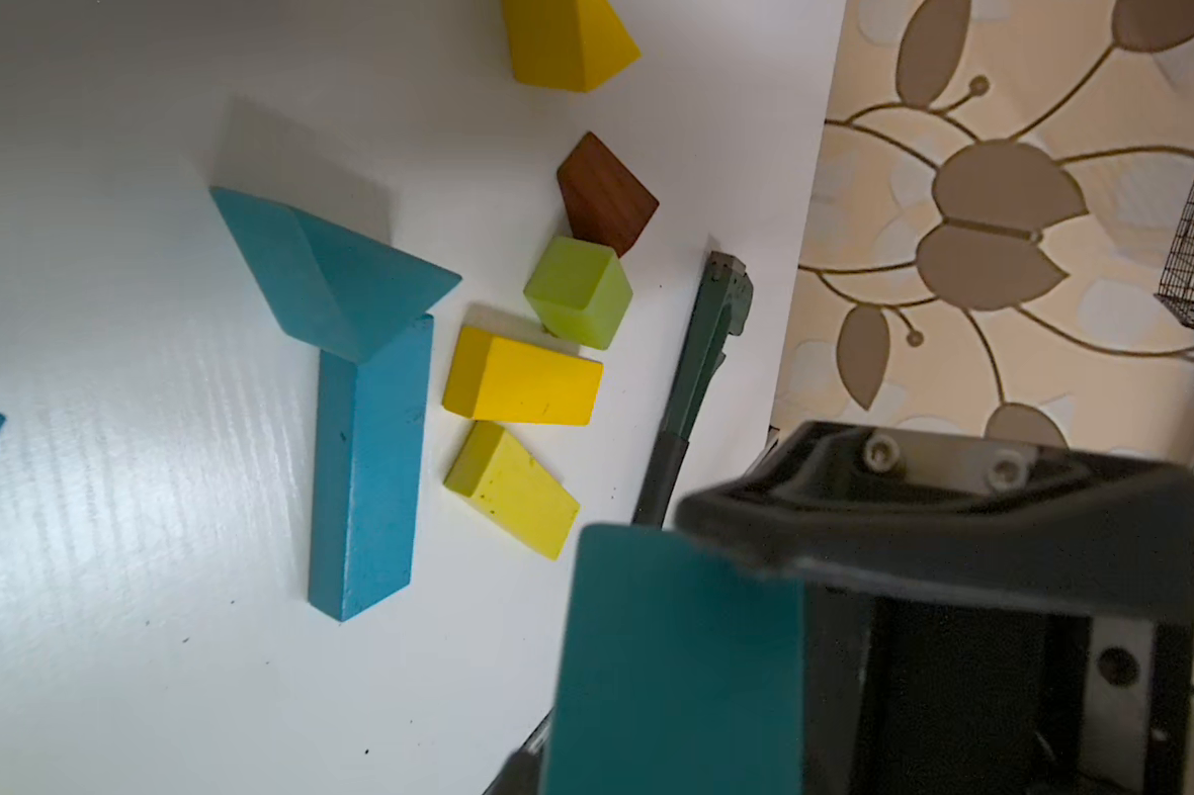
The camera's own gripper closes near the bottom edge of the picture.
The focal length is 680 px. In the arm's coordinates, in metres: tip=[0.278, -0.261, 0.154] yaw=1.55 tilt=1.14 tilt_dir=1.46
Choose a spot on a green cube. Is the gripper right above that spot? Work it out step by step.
Green cube: at (581, 290)
Where the gripper would land: (67, 501)
Offset right in the image ≈ 0.164 m
Offset up in the image ≈ -0.015 m (measured in the arm's xy plane; from this camera angle, the point appears above the landing spot)
Image right, in the arm's axes = (cos(yaw), sin(yaw)) = (cos(1.55), sin(1.55)) = (0.021, 1.000)
Image up, in the arm's axes = (-sin(yaw), cos(yaw)) = (-1.000, 0.021)
Move = offset right × image right + offset up × image up = 0.164 × (0.021, 1.000) + (-0.015) × (-1.000, 0.021) = (0.018, 0.164) m
Goal = tip + move = (0.278, -0.261) + (0.018, 0.164) = (0.296, -0.097) m
Length of the move = √(0.018² + 0.164²) = 0.165 m
Lined up (within 0.02 m)? 0.165 ≥ 0.02, so no
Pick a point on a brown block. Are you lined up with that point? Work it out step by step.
Brown block: at (605, 192)
Where the gripper would land: (67, 501)
Offset right in the image ≈ 0.198 m
Offset up in the image ≈ 0.013 m
Image right, in the arm's axes = (cos(yaw), sin(yaw)) = (cos(1.55), sin(1.55)) = (0.021, 1.000)
Image up, in the arm's axes = (-sin(yaw), cos(yaw)) = (-1.000, 0.021)
Move = offset right × image right + offset up × image up = 0.198 × (0.021, 1.000) + 0.013 × (-1.000, 0.021) = (-0.009, 0.198) m
Goal = tip + move = (0.278, -0.261) + (-0.009, 0.198) = (0.269, -0.063) m
Length of the move = √((-0.009)² + 0.198²) = 0.198 m
Lined up (within 0.02 m)? 0.198 ≥ 0.02, so no
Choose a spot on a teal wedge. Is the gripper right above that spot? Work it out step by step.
Teal wedge: at (336, 271)
Where the gripper would land: (67, 501)
Offset right in the image ≈ 0.054 m
Offset up in the image ≈ 0.033 m
Image right, in the arm's axes = (cos(yaw), sin(yaw)) = (cos(1.55), sin(1.55)) = (0.021, 1.000)
Image up, in the arm's axes = (-sin(yaw), cos(yaw)) = (-1.000, 0.021)
Move = offset right × image right + offset up × image up = 0.054 × (0.021, 1.000) + 0.033 × (-1.000, 0.021) = (-0.032, 0.055) m
Goal = tip + move = (0.278, -0.261) + (-0.032, 0.055) = (0.246, -0.206) m
Length of the move = √((-0.032)² + 0.055²) = 0.064 m
Lined up (within 0.02 m)? 0.064 ≥ 0.02, so no
